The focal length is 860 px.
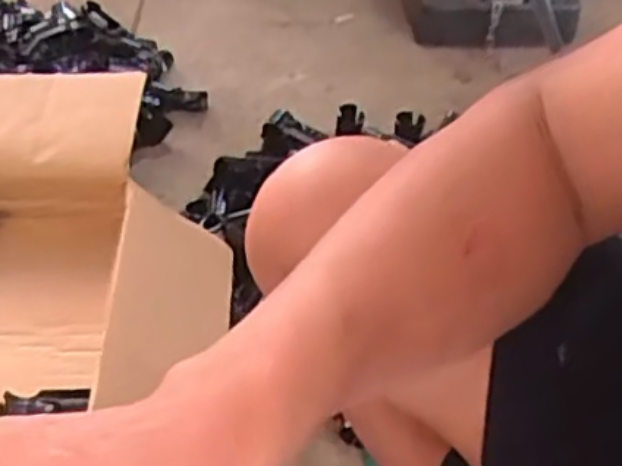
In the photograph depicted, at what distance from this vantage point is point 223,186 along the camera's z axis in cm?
100.9

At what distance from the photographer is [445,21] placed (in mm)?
1415

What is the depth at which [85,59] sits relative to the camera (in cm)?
124.7

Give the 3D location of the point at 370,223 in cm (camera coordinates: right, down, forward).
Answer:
(2.6, -0.4, 39.3)

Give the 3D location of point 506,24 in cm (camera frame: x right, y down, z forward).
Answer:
(30.9, -33.2, 140.0)

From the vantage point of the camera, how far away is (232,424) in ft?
1.051

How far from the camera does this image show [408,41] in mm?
1460

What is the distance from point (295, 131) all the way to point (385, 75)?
1.072 feet

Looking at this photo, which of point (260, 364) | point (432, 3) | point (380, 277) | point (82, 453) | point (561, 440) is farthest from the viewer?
point (432, 3)

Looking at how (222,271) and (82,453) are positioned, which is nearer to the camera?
(82,453)

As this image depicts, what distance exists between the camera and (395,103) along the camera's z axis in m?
1.309

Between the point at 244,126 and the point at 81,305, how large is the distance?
18.67 inches

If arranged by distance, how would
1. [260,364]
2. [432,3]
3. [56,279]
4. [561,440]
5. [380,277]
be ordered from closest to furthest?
[260,364], [380,277], [561,440], [56,279], [432,3]

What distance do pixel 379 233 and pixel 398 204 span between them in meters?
0.020

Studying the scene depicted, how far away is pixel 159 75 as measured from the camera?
126.5cm

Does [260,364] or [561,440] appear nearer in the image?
[260,364]

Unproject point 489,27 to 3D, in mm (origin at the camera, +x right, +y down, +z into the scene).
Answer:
(285, -332, 1418)

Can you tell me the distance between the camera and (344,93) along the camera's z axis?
1316 mm

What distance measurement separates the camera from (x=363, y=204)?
0.415 metres

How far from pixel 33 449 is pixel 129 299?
1.761 ft

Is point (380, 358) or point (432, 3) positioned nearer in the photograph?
point (380, 358)

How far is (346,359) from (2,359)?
536 mm

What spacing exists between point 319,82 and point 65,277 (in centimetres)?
58.2
